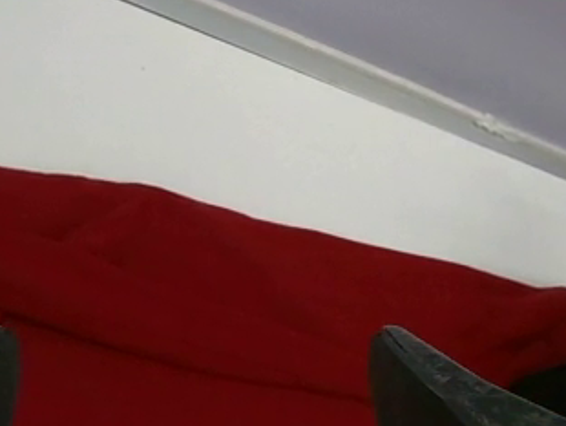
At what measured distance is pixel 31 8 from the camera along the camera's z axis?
488mm

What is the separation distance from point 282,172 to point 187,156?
71mm

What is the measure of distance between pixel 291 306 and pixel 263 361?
43mm

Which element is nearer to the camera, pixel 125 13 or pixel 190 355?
pixel 190 355

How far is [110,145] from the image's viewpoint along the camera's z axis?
469 mm

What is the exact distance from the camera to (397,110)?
1.958ft

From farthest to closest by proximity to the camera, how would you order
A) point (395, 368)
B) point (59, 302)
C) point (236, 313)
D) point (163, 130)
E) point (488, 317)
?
point (488, 317), point (163, 130), point (236, 313), point (59, 302), point (395, 368)

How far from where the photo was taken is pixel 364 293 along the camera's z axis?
1.626 ft

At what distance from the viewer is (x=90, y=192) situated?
17.28 inches

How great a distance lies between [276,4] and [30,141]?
22.5 cm

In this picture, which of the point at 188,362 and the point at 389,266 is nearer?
the point at 188,362

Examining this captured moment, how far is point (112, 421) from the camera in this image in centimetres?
39.3

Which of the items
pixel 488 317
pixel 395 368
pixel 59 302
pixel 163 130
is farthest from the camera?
pixel 488 317

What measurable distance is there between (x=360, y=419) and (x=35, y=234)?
235 millimetres

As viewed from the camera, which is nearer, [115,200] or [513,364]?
[115,200]

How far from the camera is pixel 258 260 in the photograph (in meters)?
0.469

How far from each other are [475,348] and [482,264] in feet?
0.242

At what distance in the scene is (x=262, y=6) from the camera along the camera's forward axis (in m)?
0.565

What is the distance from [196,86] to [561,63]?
0.282 metres

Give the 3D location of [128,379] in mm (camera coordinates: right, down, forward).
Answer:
(-90, 97, 406)

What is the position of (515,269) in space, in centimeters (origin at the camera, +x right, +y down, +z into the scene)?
(18.1, 4.5, 57.3)

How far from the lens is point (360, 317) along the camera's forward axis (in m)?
0.485

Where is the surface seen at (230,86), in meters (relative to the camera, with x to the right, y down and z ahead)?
(-0.039, -0.092, 0.531)
